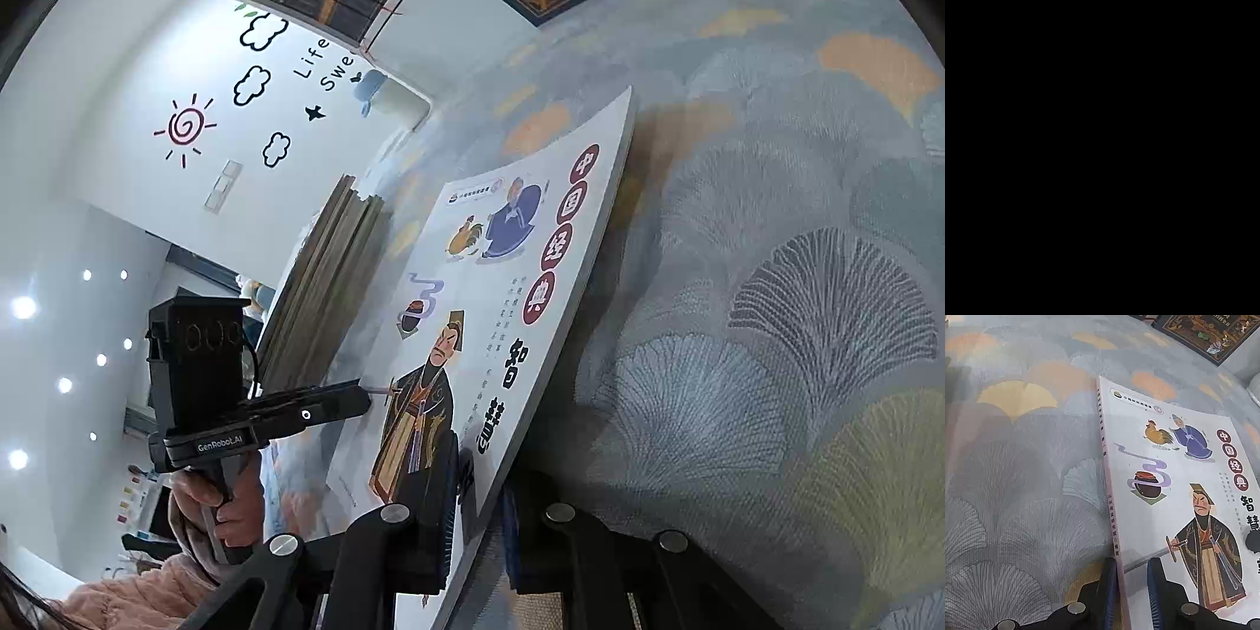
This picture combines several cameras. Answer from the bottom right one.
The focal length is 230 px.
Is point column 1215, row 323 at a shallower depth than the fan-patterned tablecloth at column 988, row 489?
No.
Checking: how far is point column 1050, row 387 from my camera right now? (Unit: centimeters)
Somewhere near 16.8 cm.
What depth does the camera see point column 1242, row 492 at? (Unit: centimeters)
Estimated at 18.8 cm.
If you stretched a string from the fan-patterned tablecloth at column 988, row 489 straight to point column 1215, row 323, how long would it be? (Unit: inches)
21.0 in
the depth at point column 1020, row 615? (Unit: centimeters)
The camera is 8.4 cm from point column 1020, row 615.
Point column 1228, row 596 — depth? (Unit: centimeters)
That's 12.8 cm.
